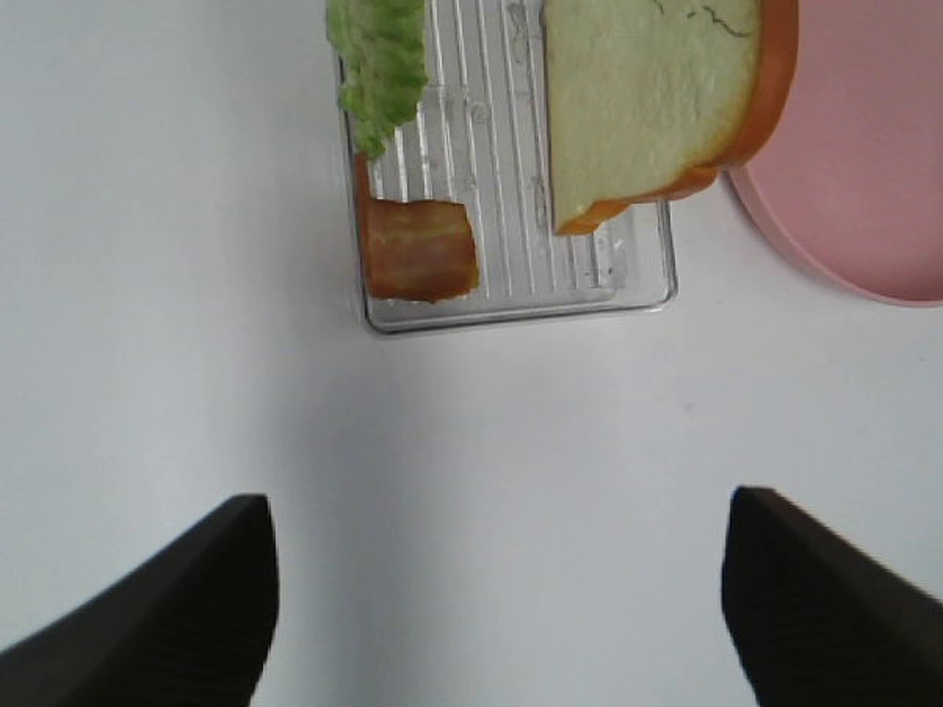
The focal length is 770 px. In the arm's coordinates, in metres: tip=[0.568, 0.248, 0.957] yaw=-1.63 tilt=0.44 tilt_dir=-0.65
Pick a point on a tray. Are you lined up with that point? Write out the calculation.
Tray: at (472, 149)
Where the gripper would land: (357, 412)
Gap right in the picture ≈ 0.052 m
Gap up in the picture ≈ 0.120 m
Picture right, in the arm's axes = (cos(yaw), sin(yaw)) = (cos(-1.63), sin(-1.63)) = (-0.059, -0.998)
Picture up, in the arm's axes = (-sin(yaw), cos(yaw)) = (0.998, -0.059)
Move = gap right × picture right + gap up × picture up = 0.052 × (-0.059, -0.998) + 0.120 × (0.998, -0.059) = (0.117, -0.059) m
Target = tip + move = (0.568, 0.248) + (0.117, -0.059) = (0.685, 0.189) m
Distance to move = √(0.117² + (-0.059)²) = 0.131 m
Lined up (within 0.02 m)? 0.131 ≥ 0.02, so no
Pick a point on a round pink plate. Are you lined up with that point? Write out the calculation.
Round pink plate: at (874, 181)
Where the gripper would land: (357, 412)
Gap right in the picture ≈ 0.267 m
Gap up in the picture ≈ 0.118 m
Picture right, in the arm's axes = (cos(yaw), sin(yaw)) = (cos(-1.63), sin(-1.63)) = (-0.059, -0.998)
Picture up, in the arm's axes = (-sin(yaw), cos(yaw)) = (0.998, -0.059)
Move = gap right × picture right + gap up × picture up = 0.267 × (-0.059, -0.998) + 0.118 × (0.998, -0.059) = (0.102, -0.273) m
Target = tip + move = (0.568, 0.248) + (0.102, -0.273) = (0.670, -0.025) m
Distance to move = √(0.102² + (-0.273)²) = 0.291 m
Lined up (within 0.02 m)? 0.291 ≥ 0.02, so no
